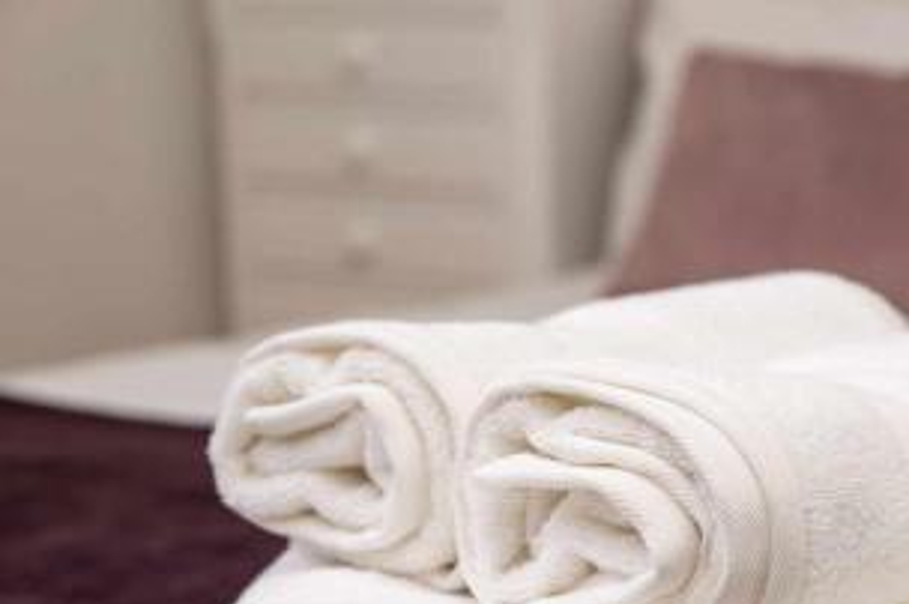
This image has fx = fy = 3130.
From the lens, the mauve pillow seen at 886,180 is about 254 cm away.
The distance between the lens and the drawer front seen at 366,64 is 331 cm.
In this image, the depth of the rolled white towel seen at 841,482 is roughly 103 cm.
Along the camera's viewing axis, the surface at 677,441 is 101 cm out.
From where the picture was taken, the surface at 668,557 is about 100 cm away.
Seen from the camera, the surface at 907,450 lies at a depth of 106 cm.
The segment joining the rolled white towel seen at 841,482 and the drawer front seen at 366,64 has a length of 238 cm.
